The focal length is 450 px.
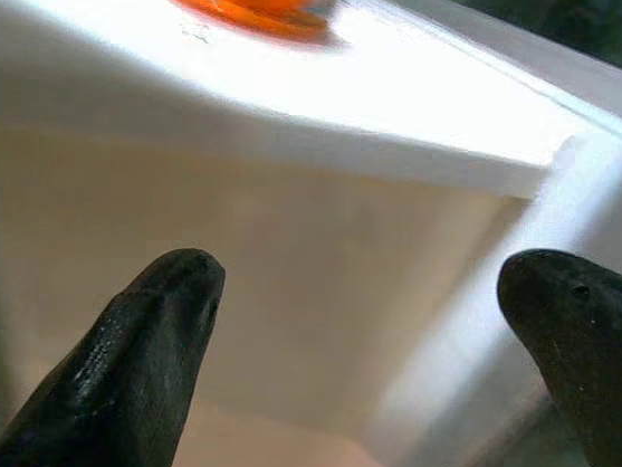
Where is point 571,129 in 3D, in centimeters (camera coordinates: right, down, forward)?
(22.0, -8.8, 37.4)

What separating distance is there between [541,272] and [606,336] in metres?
0.019

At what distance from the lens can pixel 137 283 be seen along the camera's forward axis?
0.080 metres

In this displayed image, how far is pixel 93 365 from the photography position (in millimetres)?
62

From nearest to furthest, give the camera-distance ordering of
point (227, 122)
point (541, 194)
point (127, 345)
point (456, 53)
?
point (127, 345) → point (227, 122) → point (541, 194) → point (456, 53)

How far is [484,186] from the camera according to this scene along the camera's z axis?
388 millimetres

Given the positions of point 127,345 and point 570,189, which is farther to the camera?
point 570,189

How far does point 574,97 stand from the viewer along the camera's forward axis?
393 millimetres

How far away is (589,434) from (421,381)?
491 millimetres

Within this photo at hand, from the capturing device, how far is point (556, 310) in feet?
0.264

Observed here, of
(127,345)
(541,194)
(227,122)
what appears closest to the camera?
(127,345)

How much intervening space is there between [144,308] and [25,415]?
20 millimetres

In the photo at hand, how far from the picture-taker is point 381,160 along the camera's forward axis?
336mm

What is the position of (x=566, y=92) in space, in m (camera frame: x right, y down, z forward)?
(0.233, -0.129, 0.403)

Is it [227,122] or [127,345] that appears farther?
[227,122]

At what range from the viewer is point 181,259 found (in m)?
0.090

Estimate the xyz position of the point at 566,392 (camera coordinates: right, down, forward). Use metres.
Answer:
(0.046, 0.028, 0.079)

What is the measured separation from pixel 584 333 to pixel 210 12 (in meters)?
0.475

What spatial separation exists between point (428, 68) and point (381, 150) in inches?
10.57

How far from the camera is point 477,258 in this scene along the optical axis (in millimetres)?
452

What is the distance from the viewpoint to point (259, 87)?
321mm

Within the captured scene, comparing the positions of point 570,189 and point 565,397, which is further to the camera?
point 570,189
